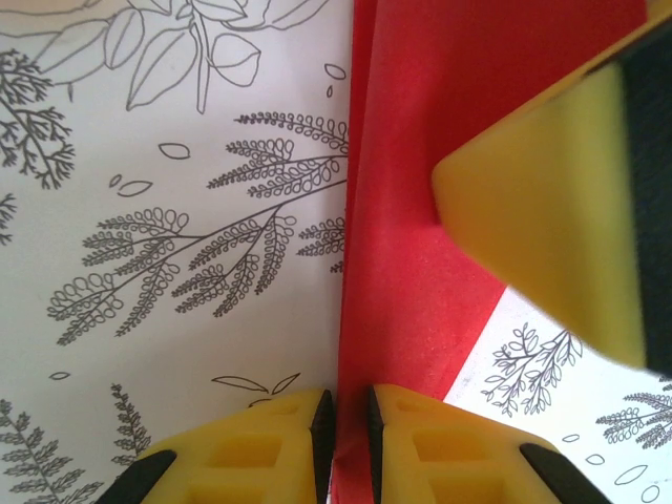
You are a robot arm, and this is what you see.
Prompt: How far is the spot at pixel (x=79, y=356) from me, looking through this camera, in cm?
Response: It's about 7.9 cm away.

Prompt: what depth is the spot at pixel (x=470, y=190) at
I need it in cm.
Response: Estimated at 6.8 cm.

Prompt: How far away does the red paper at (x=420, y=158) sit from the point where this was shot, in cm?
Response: It's about 8.6 cm away.

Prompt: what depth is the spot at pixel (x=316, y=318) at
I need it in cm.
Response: 8.9 cm.

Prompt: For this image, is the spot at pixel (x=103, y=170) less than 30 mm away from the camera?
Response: nope

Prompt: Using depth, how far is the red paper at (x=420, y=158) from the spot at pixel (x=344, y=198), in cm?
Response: It comes to 1.8 cm.

